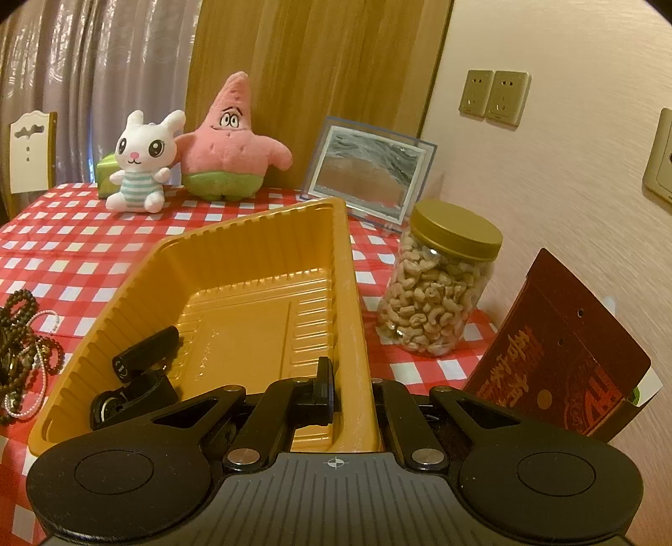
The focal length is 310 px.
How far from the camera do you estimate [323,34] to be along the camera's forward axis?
0.452m

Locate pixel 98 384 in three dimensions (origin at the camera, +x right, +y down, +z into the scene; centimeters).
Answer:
(-14.9, 5.9, 14.8)

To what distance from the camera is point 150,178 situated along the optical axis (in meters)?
0.425

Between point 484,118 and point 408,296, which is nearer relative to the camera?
point 408,296

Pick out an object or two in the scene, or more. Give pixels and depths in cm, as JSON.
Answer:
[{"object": "clip", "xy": [139, 378], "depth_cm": 17.2}, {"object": "jar", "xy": [441, 286], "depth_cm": 27.1}, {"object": "tray", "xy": [139, 289], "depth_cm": 22.1}]

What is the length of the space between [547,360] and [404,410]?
0.401ft

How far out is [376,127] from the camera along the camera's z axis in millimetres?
504

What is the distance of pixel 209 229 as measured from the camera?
0.270m

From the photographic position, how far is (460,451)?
61 millimetres

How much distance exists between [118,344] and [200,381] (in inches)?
2.67

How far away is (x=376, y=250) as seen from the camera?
18.91 inches

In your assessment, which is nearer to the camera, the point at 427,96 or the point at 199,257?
the point at 199,257

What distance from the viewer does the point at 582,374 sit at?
0.117 m

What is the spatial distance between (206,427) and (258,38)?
0.643 meters

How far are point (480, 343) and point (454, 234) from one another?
0.535ft

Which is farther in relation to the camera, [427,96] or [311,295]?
[427,96]

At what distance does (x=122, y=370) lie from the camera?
0.173 metres

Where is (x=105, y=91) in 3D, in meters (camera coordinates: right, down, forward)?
(-1.103, -0.953, 0.958)
